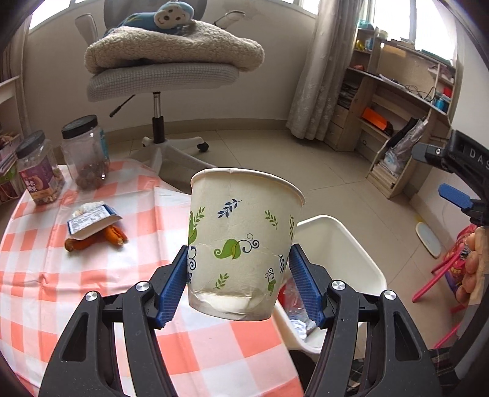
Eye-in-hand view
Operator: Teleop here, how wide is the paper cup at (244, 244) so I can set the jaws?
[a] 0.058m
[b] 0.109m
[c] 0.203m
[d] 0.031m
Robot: [a] 0.058m
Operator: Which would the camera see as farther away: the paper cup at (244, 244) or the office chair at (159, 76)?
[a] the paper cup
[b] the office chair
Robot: [b] the office chair
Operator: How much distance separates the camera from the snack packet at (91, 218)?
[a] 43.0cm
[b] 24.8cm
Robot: [b] 24.8cm
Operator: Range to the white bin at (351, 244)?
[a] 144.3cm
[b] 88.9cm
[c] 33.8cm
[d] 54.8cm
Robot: [c] 33.8cm
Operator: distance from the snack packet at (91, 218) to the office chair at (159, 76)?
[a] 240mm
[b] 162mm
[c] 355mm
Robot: [c] 355mm
